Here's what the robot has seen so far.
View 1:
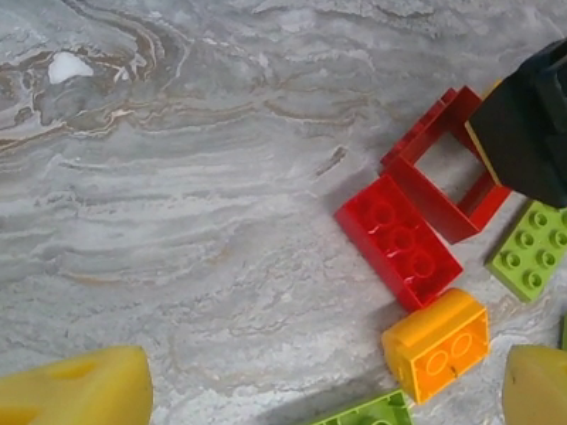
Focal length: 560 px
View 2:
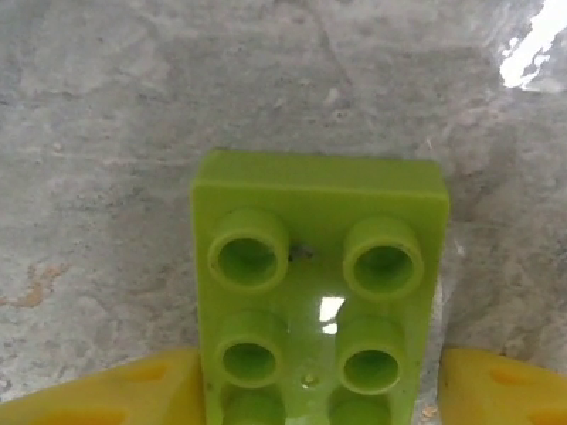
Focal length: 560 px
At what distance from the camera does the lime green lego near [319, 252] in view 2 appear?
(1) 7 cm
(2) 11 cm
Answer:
1
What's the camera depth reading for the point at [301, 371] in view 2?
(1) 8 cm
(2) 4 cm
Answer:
1
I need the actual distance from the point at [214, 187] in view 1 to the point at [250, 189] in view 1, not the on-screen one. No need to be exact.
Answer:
2 cm
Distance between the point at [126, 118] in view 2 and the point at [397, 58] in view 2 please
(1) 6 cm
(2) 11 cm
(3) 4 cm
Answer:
3
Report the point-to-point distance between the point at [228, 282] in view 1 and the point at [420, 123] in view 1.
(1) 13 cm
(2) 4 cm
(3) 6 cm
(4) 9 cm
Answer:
1
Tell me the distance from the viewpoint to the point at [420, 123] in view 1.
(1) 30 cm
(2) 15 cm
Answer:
1
